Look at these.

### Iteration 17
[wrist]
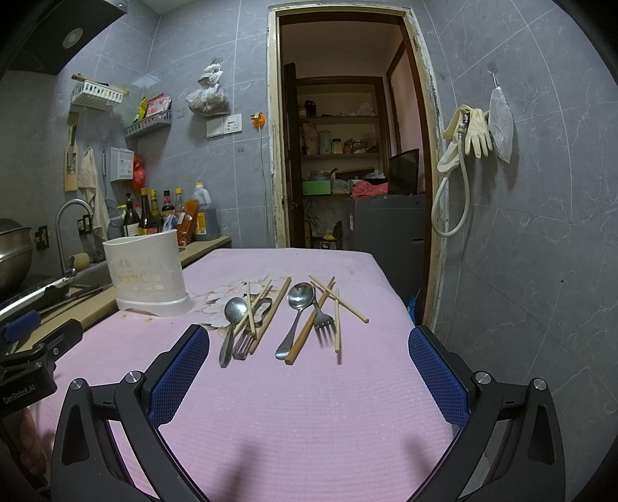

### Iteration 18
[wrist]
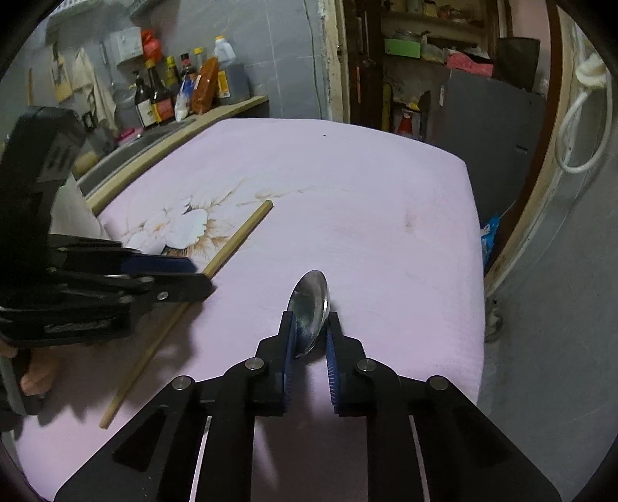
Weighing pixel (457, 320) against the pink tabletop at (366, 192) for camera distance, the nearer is pixel (457, 320).
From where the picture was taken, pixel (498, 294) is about 78.4 centimetres away.
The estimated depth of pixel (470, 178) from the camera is 86.4 centimetres.
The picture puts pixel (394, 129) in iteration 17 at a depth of 183.2 centimetres.
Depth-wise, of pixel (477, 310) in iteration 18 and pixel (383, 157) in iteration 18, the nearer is pixel (477, 310) in iteration 18.
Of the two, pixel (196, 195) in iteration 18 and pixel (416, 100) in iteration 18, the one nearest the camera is pixel (196, 195) in iteration 18.
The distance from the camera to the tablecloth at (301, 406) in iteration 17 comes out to 16.9 centimetres.
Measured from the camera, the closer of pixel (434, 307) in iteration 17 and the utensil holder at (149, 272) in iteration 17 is the utensil holder at (149, 272) in iteration 17.
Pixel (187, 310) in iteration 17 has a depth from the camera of 34.6 centimetres.
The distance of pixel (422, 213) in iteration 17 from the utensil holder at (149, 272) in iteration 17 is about 140.7 centimetres.
